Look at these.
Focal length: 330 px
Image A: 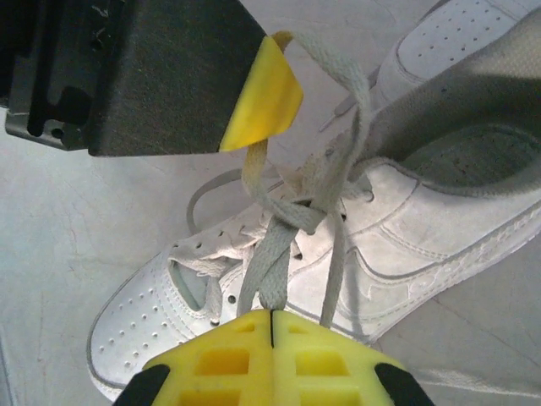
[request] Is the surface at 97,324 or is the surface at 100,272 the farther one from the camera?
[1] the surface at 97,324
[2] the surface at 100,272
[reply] [2] the surface at 100,272
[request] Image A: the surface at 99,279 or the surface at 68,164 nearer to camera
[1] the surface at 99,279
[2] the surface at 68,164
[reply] [1] the surface at 99,279
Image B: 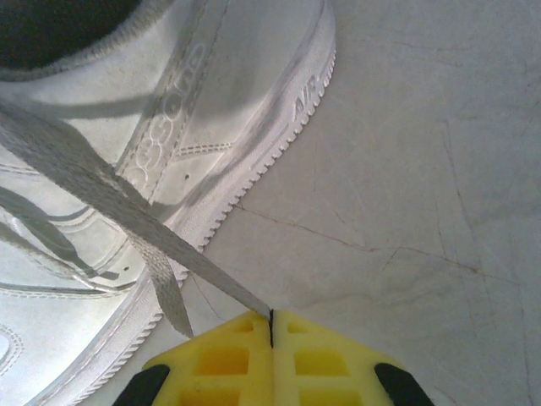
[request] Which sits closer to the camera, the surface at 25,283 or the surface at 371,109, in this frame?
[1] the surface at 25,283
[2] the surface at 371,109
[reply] [1] the surface at 25,283
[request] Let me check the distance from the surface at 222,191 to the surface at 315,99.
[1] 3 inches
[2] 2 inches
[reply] [2] 2 inches
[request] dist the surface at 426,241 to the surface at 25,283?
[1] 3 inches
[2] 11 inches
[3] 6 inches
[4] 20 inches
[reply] [3] 6 inches
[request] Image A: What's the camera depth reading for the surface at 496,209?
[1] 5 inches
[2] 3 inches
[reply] [1] 5 inches
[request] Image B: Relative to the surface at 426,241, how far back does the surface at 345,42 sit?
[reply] 1 inch
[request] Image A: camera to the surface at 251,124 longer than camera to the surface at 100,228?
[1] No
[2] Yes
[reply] [1] No
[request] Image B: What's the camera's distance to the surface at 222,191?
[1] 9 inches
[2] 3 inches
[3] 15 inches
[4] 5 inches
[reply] [4] 5 inches
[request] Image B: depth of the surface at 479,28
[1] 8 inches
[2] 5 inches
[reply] [2] 5 inches
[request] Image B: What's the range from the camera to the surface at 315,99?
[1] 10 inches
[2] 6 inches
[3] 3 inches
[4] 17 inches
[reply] [2] 6 inches
